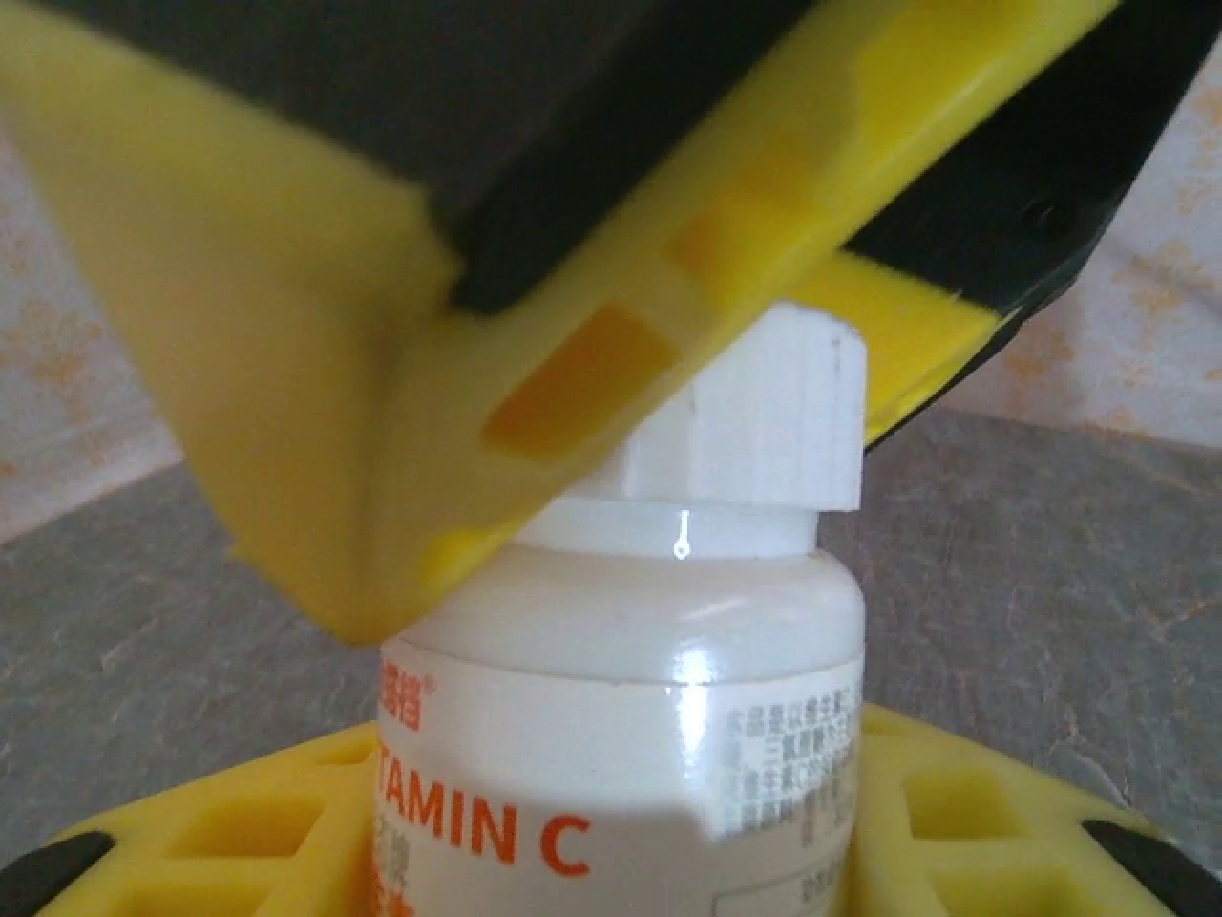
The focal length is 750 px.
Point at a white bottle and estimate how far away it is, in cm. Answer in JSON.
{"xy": [617, 725], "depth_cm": 5.1}
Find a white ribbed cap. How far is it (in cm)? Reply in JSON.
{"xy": [766, 430], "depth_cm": 5.5}
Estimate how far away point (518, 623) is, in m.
0.053
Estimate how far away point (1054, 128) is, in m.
0.090
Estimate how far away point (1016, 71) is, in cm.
3.9
